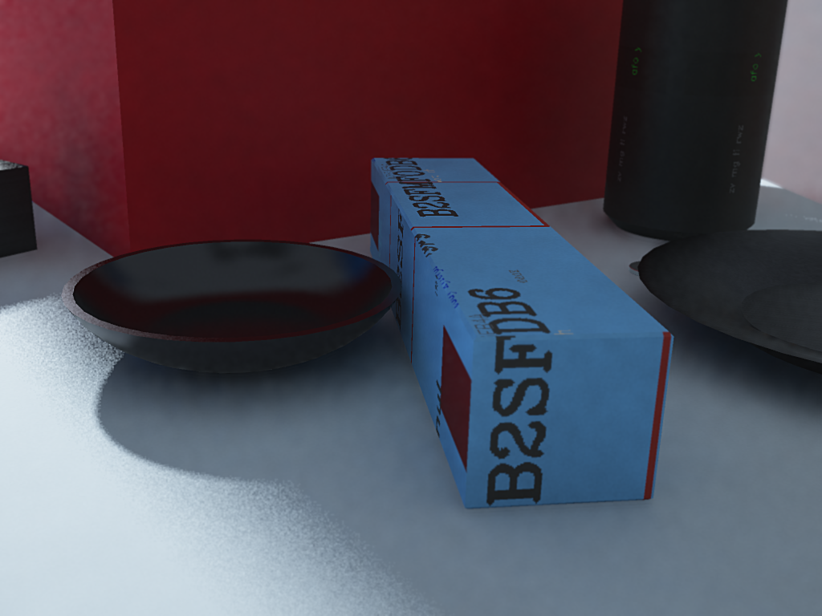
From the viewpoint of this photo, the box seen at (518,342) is 18.7 cm away.
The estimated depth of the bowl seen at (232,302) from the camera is 30.8 cm.
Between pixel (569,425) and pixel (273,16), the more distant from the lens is pixel (273,16).
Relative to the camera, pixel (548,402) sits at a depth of 19.2 cm.
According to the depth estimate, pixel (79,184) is 38.7 cm from the camera.
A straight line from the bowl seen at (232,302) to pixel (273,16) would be 12.0 cm long.
